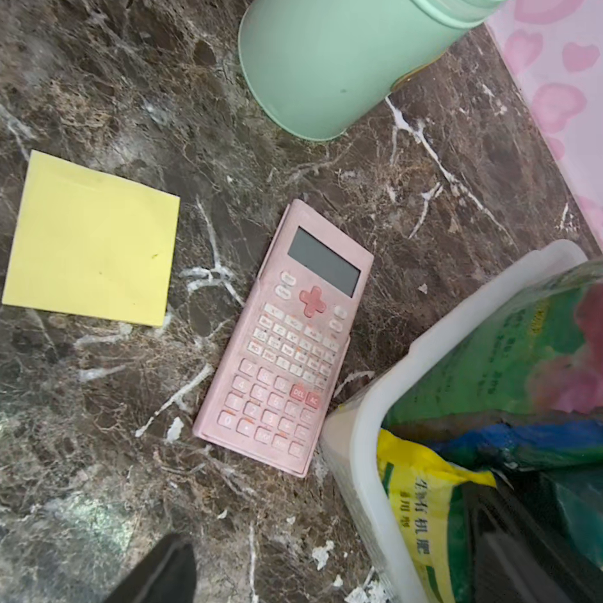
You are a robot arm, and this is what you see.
Suppose the yellow sticky note leans over sideways onto the pink calculator. Which side of the yellow sticky note should be propped, right or left, camera's view? Format: JSON
Answer:
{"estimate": "right"}
Which way would a fan aimed from the pink calculator at the yellow sticky note push the air, right or left as seen by the camera? Format: JSON
Answer:
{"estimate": "left"}
